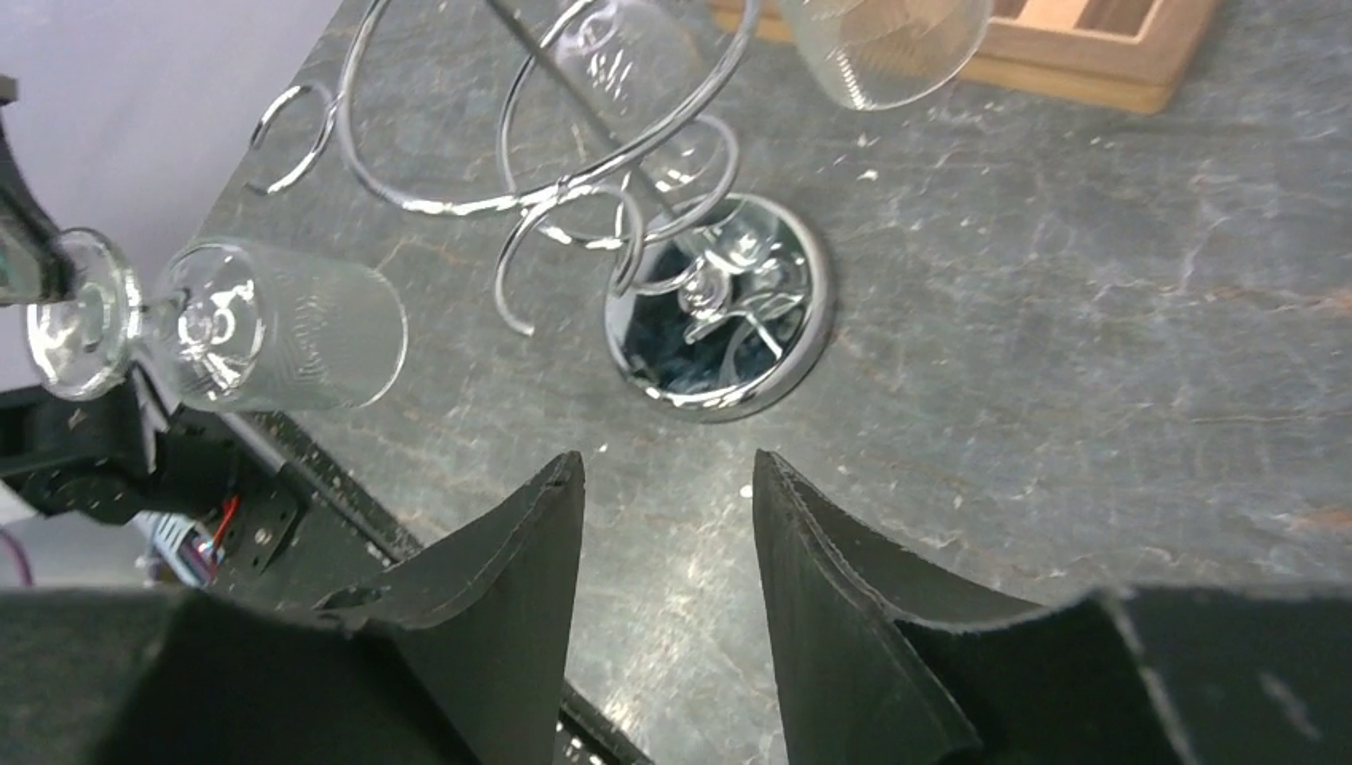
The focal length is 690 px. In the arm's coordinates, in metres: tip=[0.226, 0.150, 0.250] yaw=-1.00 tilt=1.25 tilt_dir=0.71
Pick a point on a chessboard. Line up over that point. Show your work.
Chessboard: at (1091, 51)
Where the gripper would land: (849, 557)
Error right in the picture ≈ 0.152 m
Error up in the picture ≈ 0.248 m
Picture right, in the arm's axes = (cos(yaw), sin(yaw)) = (cos(-1.00), sin(-1.00)) = (0.540, -0.841)
Picture up, in the arm's axes = (-sin(yaw), cos(yaw)) = (0.841, 0.540)
Move = error right * picture right + error up * picture up = 0.152 * (0.540, -0.841) + 0.248 * (0.841, 0.540) = (0.291, 0.006) m
Target = tip + move = (0.226, 0.150) + (0.291, 0.006) = (0.517, 0.156) m
Length of the move = sqrt(0.291^2 + 0.006^2) = 0.291 m
Already lined up (within 0.02 m)? 0.291 >= 0.02, so no
